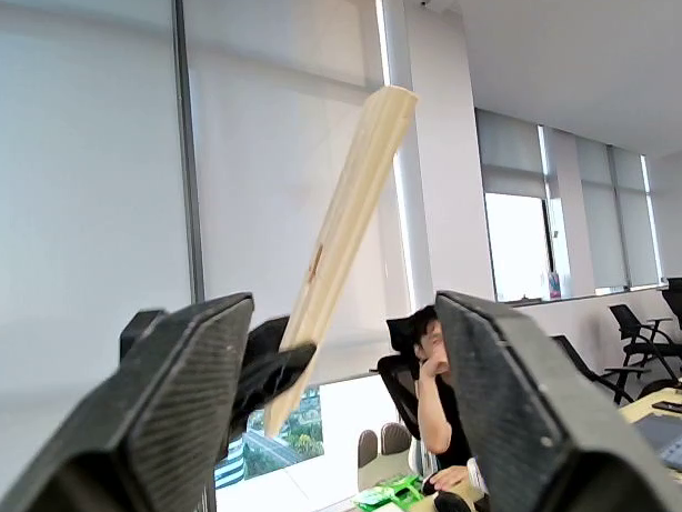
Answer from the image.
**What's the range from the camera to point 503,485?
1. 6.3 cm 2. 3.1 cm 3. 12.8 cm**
1.

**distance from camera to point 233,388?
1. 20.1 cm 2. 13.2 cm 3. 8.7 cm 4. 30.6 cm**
3.

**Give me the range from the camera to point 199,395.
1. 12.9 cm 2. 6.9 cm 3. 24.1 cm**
2.

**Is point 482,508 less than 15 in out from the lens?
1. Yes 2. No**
2.

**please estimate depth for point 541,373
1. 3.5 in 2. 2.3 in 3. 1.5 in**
2.

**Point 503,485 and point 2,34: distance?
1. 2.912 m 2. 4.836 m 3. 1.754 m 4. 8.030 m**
3.

